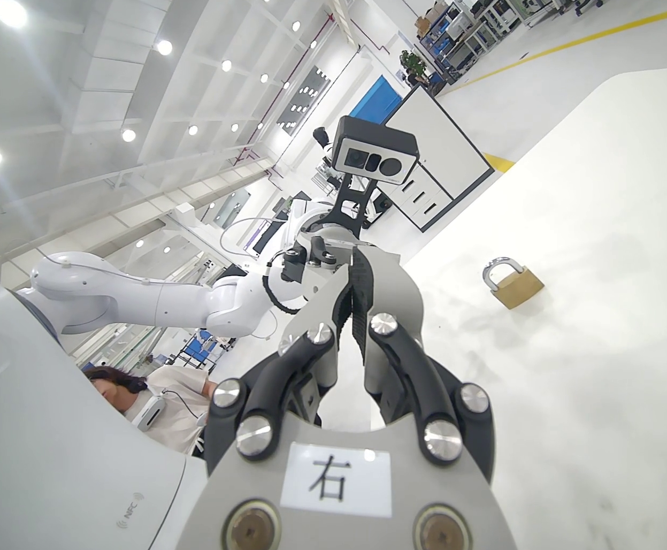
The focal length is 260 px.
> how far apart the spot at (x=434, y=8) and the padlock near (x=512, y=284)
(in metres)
6.0 metres
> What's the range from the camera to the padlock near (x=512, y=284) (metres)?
0.3 metres
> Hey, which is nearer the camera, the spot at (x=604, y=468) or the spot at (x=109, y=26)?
the spot at (x=604, y=468)
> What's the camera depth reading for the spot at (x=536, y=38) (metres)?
3.0 metres
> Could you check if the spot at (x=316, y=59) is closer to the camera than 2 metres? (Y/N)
N
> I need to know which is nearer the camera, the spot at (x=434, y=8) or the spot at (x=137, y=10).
the spot at (x=137, y=10)
